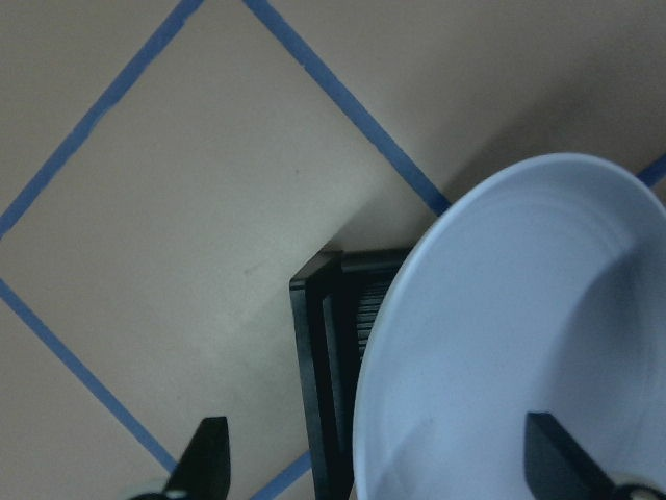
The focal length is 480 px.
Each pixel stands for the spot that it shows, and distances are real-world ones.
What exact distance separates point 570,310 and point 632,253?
3.7 cm

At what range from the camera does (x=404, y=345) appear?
7.04 inches

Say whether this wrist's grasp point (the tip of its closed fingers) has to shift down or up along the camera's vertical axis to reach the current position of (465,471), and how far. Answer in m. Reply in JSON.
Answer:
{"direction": "down", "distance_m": 0.037}

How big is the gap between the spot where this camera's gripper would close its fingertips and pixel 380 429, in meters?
0.018

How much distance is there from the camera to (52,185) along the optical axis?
292mm

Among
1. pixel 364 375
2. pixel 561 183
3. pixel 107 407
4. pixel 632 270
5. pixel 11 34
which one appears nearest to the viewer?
pixel 364 375

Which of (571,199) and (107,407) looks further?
(107,407)

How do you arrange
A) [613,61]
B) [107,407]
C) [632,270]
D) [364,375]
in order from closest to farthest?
[364,375]
[632,270]
[613,61]
[107,407]

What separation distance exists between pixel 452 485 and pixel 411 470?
2.5cm

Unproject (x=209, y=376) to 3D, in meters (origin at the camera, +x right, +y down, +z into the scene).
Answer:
(-0.078, 0.077, 0.300)

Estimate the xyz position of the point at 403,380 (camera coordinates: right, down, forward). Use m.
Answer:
(0.026, 0.049, 0.185)

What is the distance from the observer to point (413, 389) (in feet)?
0.624

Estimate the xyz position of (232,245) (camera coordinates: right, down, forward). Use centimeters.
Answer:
(-6.1, -0.4, 28.4)

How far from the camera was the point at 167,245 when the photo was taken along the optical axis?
290 millimetres

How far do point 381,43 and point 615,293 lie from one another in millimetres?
171

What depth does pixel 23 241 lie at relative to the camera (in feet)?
0.985

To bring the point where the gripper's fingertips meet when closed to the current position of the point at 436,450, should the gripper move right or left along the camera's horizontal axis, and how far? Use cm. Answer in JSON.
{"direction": "right", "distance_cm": 2.9}

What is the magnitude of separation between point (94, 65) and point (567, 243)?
27.0cm

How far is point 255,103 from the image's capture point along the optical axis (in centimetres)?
26.9

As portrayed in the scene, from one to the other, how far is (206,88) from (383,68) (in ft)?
0.326

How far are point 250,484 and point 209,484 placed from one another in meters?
0.204

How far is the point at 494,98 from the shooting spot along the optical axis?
25.3 centimetres

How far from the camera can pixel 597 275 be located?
0.731 feet

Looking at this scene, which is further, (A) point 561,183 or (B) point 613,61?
(B) point 613,61

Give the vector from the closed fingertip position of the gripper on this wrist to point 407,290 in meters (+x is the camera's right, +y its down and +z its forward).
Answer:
(0.013, -0.044, 0.011)

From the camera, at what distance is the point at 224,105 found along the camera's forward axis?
27.2cm

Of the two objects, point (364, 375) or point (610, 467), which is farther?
point (610, 467)
